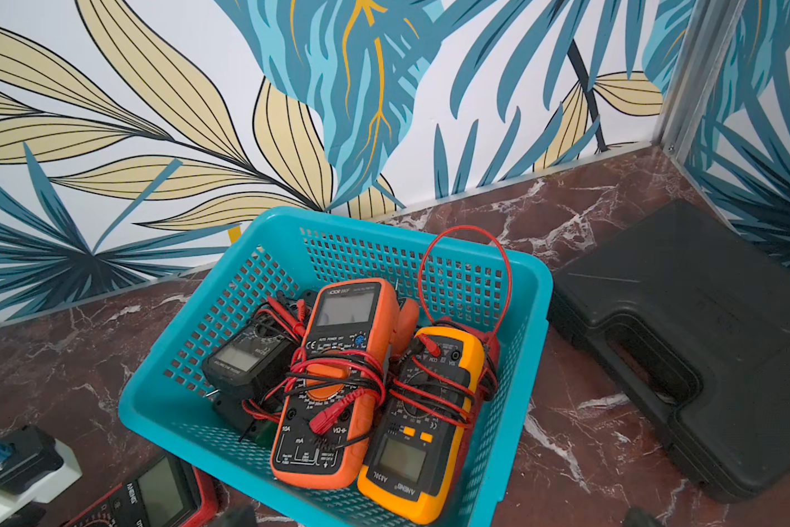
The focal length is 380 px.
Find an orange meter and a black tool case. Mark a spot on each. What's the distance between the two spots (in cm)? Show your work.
Orange meter: at (335, 390), depth ≈ 31.0 cm
Black tool case: at (747, 364), depth ≈ 31.3 cm
Offset across the image ≈ 34.4 cm
Depth offset = 31.3 − 31.0 = 0.3 cm
Distance = √(offset across the image² + depth offset²) = √(34.4² + 0.3²) = 34.4 cm
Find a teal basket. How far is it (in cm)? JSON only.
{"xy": [302, 250], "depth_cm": 47.8}
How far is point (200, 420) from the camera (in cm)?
39.4
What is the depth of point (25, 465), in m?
0.263
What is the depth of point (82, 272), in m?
0.581
